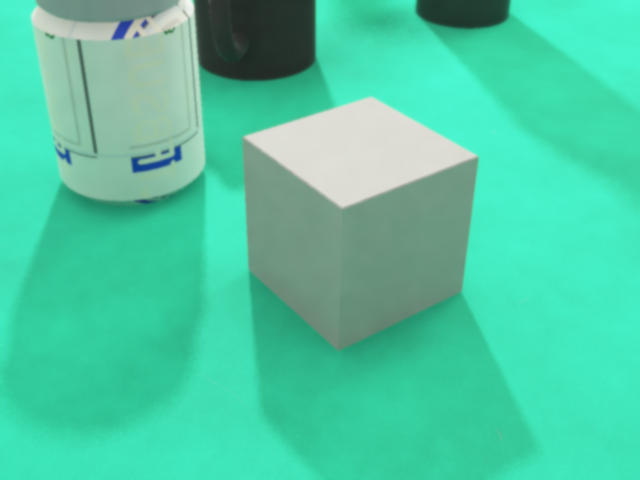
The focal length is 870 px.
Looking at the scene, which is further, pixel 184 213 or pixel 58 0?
pixel 184 213

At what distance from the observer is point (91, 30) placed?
0.317 metres

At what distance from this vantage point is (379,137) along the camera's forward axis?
0.295m

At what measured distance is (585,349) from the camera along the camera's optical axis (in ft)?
0.954

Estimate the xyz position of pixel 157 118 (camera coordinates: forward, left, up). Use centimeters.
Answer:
(34.0, 6.4, 4.8)

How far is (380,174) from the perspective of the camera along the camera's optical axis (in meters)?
0.274

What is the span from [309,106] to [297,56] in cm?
4.2

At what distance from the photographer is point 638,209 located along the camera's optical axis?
36.4cm

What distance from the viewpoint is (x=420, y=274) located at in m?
0.296

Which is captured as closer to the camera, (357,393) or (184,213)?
(357,393)

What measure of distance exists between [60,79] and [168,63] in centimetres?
4.1

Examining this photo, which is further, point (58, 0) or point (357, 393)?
point (58, 0)

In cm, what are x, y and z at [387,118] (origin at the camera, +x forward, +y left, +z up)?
(30.7, -2.4, 4.3)

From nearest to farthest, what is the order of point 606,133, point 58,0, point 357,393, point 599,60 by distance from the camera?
1. point 357,393
2. point 58,0
3. point 606,133
4. point 599,60

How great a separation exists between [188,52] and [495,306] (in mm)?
153

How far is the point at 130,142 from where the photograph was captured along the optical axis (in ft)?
1.119

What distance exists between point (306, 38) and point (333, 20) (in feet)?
0.268

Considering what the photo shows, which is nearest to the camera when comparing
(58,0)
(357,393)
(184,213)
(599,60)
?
(357,393)

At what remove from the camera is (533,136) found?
1.373 ft

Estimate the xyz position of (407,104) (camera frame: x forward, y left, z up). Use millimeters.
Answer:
(447, -45, 70)

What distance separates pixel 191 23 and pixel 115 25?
0.110 feet

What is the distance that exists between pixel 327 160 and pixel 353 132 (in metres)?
0.022

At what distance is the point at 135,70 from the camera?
32.6 centimetres
